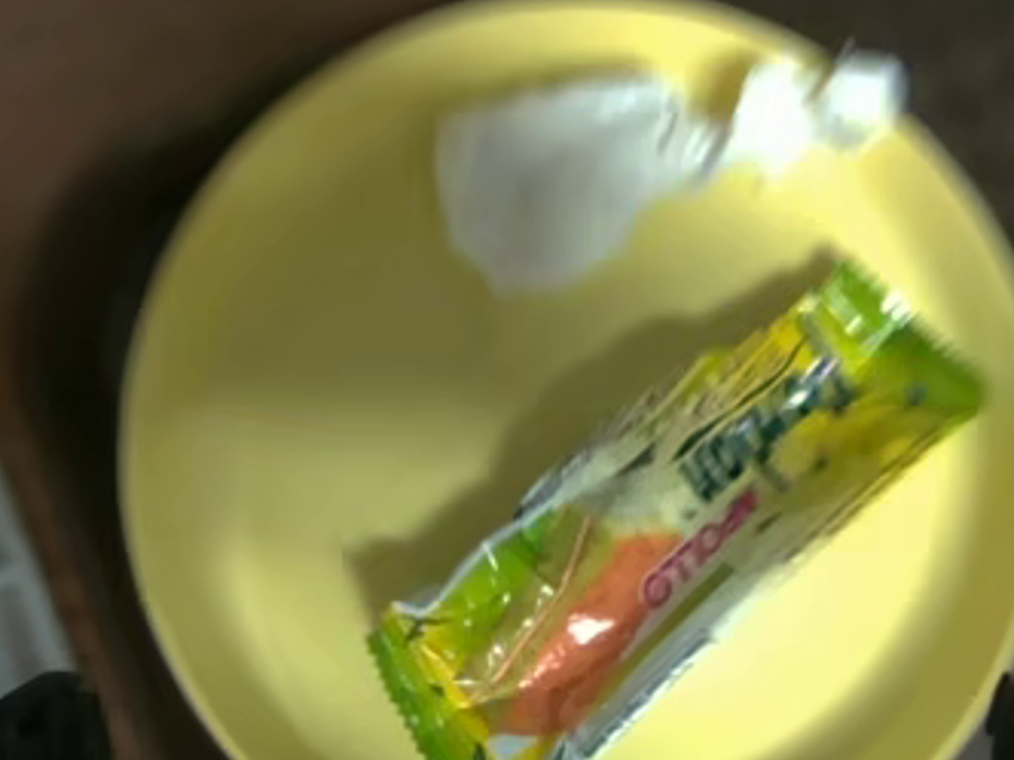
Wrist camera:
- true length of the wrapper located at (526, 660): 5.4 in.
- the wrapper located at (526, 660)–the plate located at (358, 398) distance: 2.7 in.
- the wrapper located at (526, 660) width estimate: 1.8 in.
